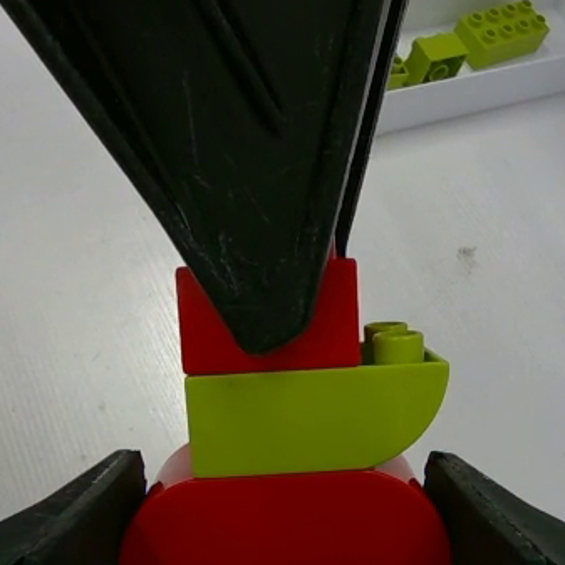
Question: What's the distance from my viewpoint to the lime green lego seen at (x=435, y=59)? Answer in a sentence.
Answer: The lime green lego seen at (x=435, y=59) appears at a camera distance of 0.407 meters.

